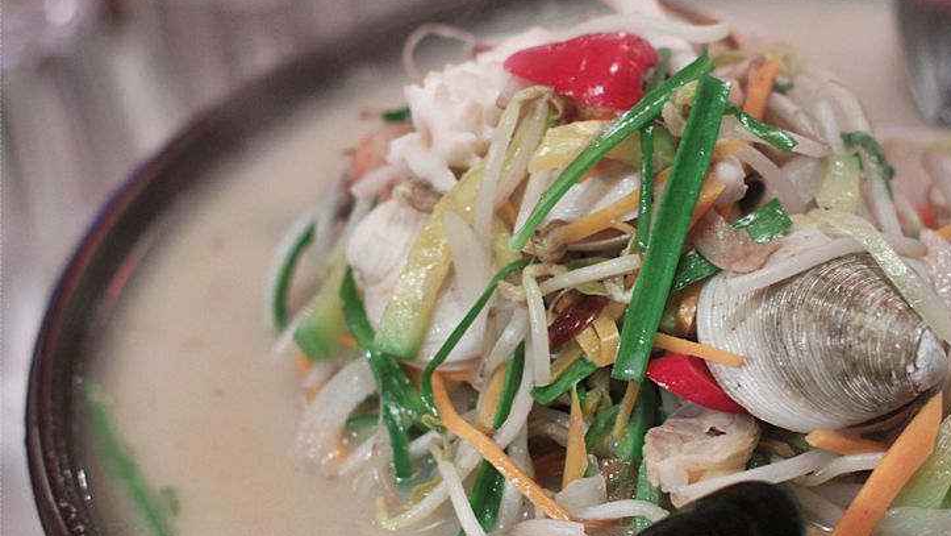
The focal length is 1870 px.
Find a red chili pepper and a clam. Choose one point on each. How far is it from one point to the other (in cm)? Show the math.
Red chili pepper: pixel (589, 67), depth: about 38.6 cm
Clam: pixel (822, 347), depth: about 35.5 cm
Gap in the image plane: about 7.2 cm
Depth gap = 38.6 - 35.5 = 3.1 cm
Total distance = sqrt(gap in the image plane^2 + depth gap^2) = sqrt(7.2^2 + 3.1^2) = 7.8 cm
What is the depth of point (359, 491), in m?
0.40
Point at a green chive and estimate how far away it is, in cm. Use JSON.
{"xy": [670, 229], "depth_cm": 36.6}
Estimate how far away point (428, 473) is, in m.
0.40
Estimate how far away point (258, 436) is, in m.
0.42
